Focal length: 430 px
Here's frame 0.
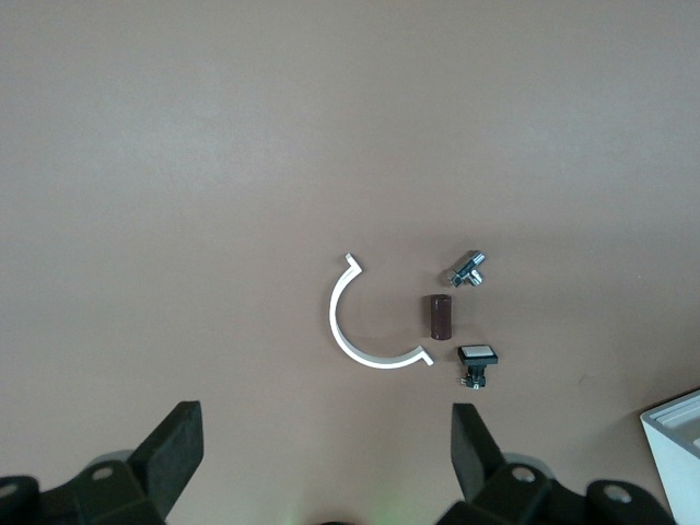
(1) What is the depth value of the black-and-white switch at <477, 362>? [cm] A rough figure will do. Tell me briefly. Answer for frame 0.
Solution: It's 60 cm away.
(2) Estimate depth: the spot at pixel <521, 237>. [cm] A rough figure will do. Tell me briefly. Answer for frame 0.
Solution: 60 cm, roughly.
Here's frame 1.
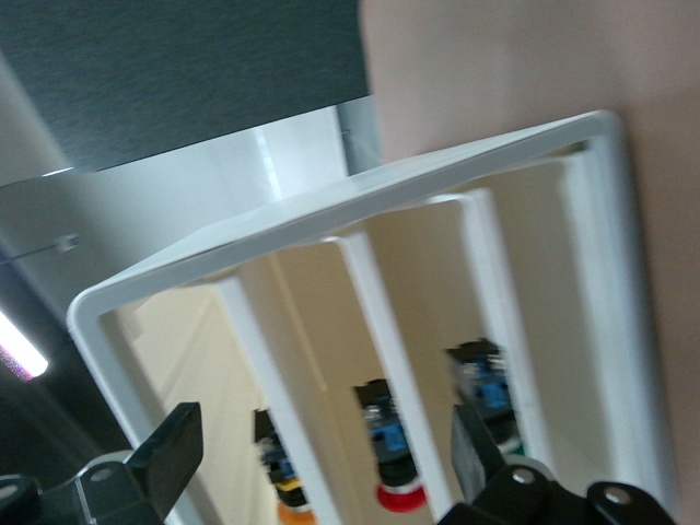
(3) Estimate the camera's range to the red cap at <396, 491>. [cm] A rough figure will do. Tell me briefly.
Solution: Looks like 27 cm.
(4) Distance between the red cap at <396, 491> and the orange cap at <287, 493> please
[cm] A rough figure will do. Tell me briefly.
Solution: roughly 7 cm
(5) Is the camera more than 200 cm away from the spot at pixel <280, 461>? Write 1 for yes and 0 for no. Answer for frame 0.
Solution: 0
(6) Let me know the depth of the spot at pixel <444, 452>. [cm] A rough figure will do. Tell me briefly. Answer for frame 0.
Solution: 67 cm from the camera.
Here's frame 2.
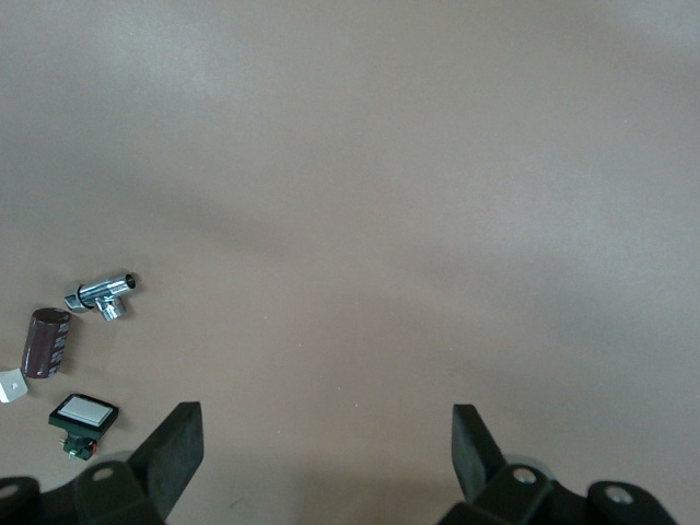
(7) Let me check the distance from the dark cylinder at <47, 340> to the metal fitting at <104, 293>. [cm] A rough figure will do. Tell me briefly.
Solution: Somewhere around 7 cm.
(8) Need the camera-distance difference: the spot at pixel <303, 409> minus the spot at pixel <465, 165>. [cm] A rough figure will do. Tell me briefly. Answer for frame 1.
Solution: That's about 4 cm.
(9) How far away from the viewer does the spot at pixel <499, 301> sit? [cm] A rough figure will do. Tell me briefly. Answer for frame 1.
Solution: About 24 cm.
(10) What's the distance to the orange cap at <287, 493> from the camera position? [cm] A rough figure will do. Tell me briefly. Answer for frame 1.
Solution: I'd estimate 28 cm.
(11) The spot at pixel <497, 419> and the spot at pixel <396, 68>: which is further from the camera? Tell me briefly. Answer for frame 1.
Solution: The more distant is the spot at pixel <396, 68>.
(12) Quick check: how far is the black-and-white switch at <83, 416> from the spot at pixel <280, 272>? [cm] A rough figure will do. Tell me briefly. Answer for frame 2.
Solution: Estimated: 23 cm.
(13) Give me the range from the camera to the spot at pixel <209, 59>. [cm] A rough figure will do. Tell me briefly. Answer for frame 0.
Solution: 54 cm from the camera.
